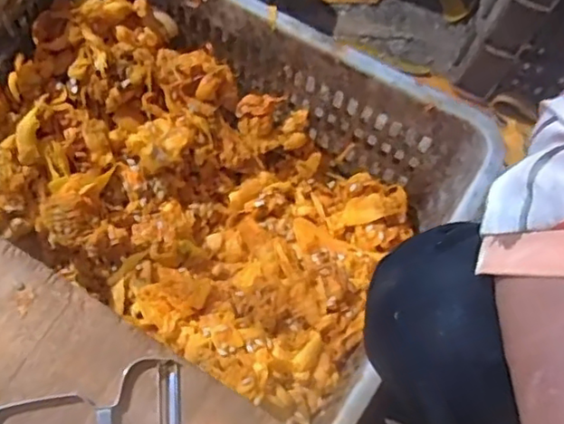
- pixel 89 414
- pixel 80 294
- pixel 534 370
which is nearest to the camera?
pixel 534 370

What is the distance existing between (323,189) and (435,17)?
424 mm

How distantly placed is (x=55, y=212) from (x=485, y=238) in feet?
1.422

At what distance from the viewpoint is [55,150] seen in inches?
25.22

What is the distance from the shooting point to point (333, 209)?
2.409ft

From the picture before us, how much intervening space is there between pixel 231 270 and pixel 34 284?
26.5cm

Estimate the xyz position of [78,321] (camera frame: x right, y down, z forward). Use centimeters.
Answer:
(-16.6, 8.8, 46.5)

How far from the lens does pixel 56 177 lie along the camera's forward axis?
63.9cm

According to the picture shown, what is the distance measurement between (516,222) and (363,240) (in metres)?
0.383

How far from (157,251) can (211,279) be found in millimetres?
70

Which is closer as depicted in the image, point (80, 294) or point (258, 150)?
point (80, 294)

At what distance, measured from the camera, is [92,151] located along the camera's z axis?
662 mm

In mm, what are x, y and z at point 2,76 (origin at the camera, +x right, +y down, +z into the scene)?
(-318, -152, 677)

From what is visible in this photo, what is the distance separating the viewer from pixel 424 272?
0.365 meters

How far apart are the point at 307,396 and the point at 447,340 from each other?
292 millimetres

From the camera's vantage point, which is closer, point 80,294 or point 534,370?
point 534,370

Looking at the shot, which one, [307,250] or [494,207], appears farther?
[307,250]

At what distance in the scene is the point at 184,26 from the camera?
0.706m

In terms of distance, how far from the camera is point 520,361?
0.287 metres

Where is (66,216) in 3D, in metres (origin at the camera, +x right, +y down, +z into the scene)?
(-0.227, 0.004, 0.614)

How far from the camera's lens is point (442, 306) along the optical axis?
0.347m

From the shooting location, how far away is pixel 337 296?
0.629m

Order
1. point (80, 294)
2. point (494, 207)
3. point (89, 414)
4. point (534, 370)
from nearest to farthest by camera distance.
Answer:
point (534, 370) → point (494, 207) → point (89, 414) → point (80, 294)
